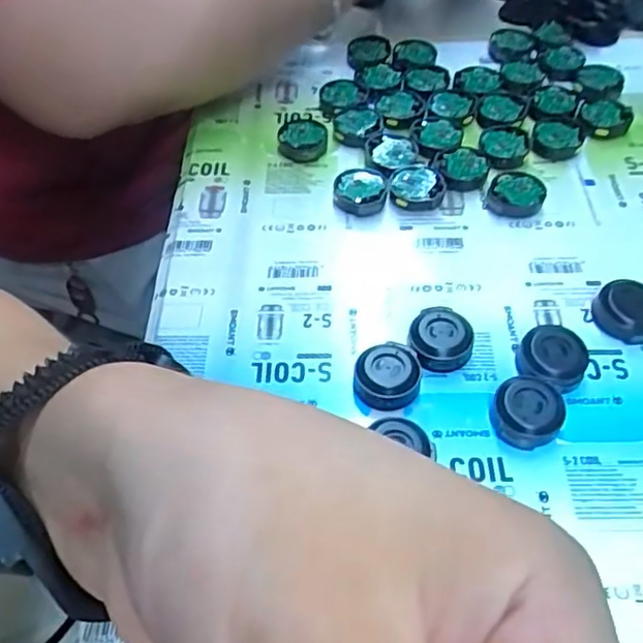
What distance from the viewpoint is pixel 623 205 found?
1.183 ft

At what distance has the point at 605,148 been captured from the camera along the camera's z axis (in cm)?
38.7

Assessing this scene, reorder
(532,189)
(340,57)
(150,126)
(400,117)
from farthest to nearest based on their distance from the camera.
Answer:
1. (150,126)
2. (340,57)
3. (400,117)
4. (532,189)

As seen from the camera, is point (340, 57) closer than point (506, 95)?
No

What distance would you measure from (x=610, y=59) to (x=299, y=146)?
0.754ft

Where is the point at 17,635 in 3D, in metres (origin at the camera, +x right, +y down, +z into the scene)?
(-0.124, 0.128, 0.264)

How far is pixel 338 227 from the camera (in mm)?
360

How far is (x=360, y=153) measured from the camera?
0.39m

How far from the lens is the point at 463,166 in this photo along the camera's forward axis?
368 millimetres

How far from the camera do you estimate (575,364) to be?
290 millimetres

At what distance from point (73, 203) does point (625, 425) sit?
47.6 cm

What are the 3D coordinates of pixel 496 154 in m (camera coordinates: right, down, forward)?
(0.101, -0.096, 0.374)

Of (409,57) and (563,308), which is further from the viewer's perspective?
(409,57)

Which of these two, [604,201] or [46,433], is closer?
[46,433]

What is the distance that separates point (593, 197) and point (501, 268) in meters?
0.08

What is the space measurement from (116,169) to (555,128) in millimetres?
366

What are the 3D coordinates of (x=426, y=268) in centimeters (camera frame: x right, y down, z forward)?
(5.5, -2.8, 34.3)

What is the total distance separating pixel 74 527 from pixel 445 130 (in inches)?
13.11

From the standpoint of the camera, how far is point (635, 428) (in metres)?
0.28

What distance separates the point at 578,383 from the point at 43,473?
234 mm

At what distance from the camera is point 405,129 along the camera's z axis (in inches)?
15.48

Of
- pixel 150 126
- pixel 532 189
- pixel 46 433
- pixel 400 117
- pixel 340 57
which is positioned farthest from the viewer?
pixel 150 126

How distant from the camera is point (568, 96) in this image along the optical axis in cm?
40.4
